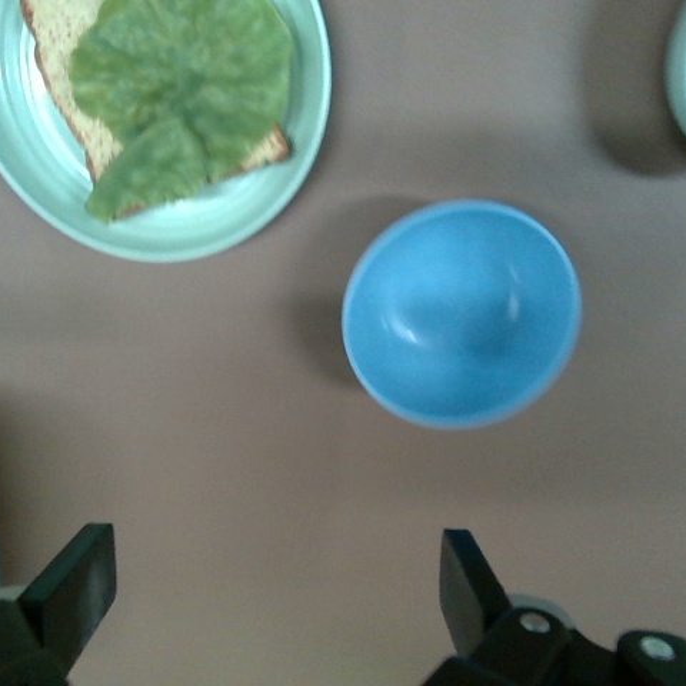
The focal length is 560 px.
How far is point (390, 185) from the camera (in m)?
0.341
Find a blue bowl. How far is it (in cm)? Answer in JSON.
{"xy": [462, 300], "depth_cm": 35.9}
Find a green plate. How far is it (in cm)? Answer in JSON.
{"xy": [25, 135], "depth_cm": 31.2}
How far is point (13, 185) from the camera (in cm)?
31.2
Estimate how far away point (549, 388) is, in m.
0.397
